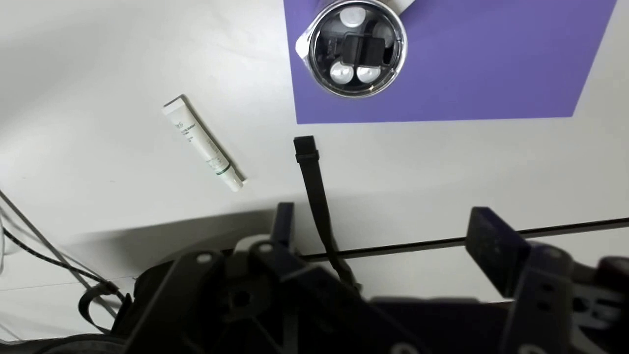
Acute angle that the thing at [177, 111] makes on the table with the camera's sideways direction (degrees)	55
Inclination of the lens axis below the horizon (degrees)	54
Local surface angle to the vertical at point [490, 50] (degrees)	90
